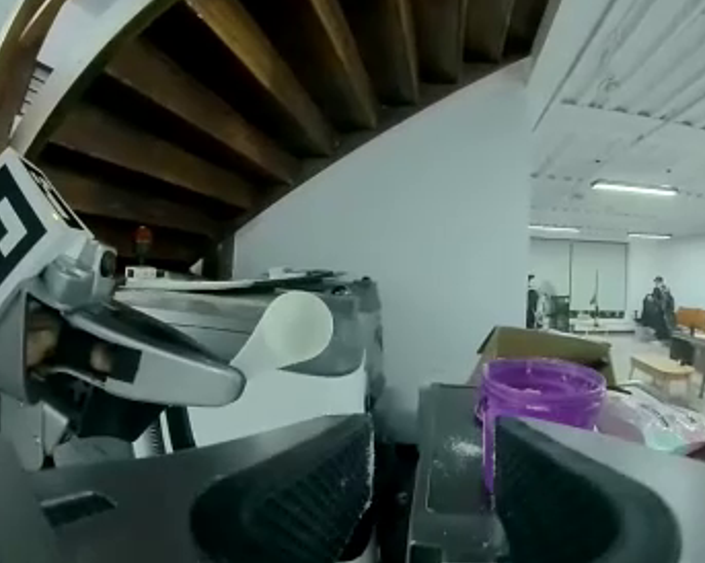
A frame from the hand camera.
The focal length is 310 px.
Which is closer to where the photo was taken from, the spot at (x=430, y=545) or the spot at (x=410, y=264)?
It's the spot at (x=430, y=545).
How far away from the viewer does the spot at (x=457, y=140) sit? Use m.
It's about 1.60 meters away.
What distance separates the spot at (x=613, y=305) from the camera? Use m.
I'd estimate 3.83 meters.
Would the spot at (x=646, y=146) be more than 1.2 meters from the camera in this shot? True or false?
True
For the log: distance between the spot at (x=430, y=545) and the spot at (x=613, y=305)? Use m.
Close to 5.37 meters.
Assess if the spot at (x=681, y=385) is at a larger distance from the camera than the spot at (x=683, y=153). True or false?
True
